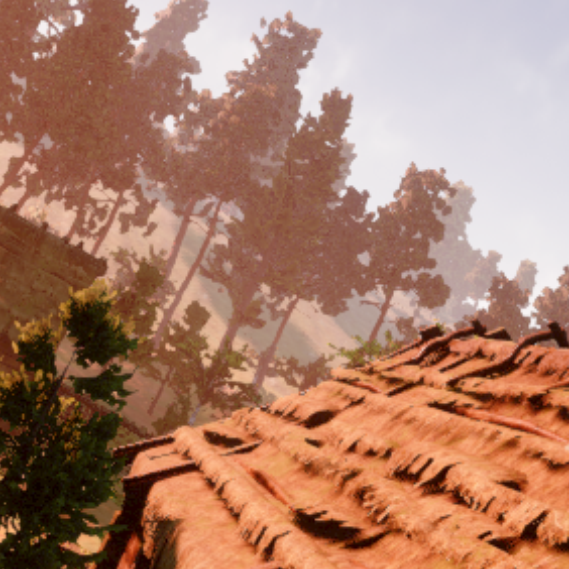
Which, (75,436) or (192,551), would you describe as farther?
(75,436)

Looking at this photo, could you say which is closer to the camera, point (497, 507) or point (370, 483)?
point (497, 507)

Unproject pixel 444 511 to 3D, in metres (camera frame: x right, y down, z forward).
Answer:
(1.31, 1.87, 6.47)

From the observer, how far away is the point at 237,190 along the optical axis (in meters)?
67.6

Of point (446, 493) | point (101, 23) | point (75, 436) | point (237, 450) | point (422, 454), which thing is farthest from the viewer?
point (101, 23)

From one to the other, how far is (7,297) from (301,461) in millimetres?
20540

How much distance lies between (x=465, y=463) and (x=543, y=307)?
236 feet

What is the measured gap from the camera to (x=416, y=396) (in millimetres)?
10855

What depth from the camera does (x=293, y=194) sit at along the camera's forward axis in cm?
6385

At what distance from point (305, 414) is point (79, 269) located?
2085 centimetres

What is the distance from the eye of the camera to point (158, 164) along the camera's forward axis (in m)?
60.5

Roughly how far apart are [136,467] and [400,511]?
597cm

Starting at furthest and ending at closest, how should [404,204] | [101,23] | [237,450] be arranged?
[404,204] → [101,23] → [237,450]

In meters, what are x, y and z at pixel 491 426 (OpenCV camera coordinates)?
(2.19, 1.45, 8.14)

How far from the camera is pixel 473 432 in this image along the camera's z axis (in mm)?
8194

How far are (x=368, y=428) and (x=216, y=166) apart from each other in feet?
191

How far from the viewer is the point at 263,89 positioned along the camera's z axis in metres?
67.3

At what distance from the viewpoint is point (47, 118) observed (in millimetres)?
51907

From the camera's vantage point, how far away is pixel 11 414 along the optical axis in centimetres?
841

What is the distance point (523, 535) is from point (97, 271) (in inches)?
1035

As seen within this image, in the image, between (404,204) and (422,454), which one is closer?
(422,454)

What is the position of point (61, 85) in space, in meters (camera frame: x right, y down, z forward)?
(-18.48, -16.36, 49.52)

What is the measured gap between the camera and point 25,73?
5138cm
